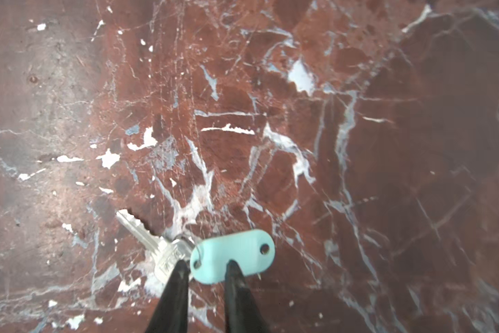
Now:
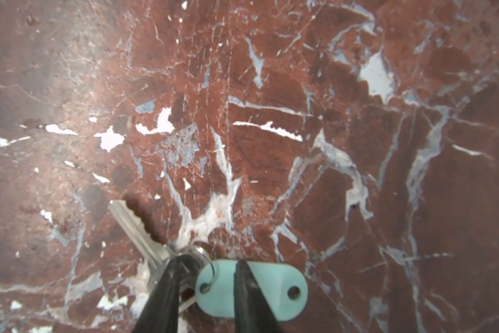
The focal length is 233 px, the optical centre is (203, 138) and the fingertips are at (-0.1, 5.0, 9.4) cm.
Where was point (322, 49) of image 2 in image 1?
[258, 64]
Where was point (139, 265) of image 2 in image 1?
[145, 251]
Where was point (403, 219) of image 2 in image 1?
[337, 178]
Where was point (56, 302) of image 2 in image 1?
[84, 294]
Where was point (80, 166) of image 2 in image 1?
[89, 183]
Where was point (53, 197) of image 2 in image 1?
[70, 212]
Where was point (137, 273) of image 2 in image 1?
[145, 258]
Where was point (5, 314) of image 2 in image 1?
[45, 312]
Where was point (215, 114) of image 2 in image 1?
[186, 125]
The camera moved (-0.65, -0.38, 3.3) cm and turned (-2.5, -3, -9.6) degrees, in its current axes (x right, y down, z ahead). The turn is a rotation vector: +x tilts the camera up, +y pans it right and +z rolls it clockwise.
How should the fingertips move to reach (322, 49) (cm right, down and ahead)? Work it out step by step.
In image 1: (258, 64)
Lens distortion: small
With the camera's turn undone = (258, 64) rotated by (2.5, 3, 9.6) degrees = (285, 63)
Disparity in x = 285 - 322 = -37 px
Pixels from centre = 285 - 203 = 82 px
Depth = (focal length * move right - pixels from centre * move ahead) / disparity = (233 * (-0.65) - 82 * 3.3) / (-37) = (-151.45 - 270.6) / (-37) = -422.05 / (-37) = 11.4 cm
Right of the camera ≈ 5.8 cm
Down from the camera ≈ -4.1 cm
Offset = (right, down, depth) - fingertips = (5.8, -4.1, 11.4) - (-0.1, 5.0, 9.4) = (5.9, -9.1, 2.0) cm
Between the fingers? no
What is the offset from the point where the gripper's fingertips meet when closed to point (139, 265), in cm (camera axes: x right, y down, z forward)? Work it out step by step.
In image 1: (145, 251)
Lens distortion: small
With the camera's turn undone = (145, 251) rotated by (2.5, 3, 9.6) degrees = (142, 228)
Disparity in y = 228 - 265 = -37 px
Pixels from centre = 228 - 138 = 90 px
Depth = (focal length * move down - pixels from centre * move ahead) / disparity = (233 * (-0.38) - 90 * 3.3) / (-37) = (-88.54 - 297) / (-37) = -385.54 / (-37) = 10.4 cm
Right of the camera ≈ -2.9 cm
Down from the camera ≈ 5.3 cm
Offset = (right, down, depth) - fingertips = (-2.9, 5.3, 10.4) - (-0.1, 5.0, 9.4) = (-2.8, 0.3, 1.0) cm
Between the fingers? maybe
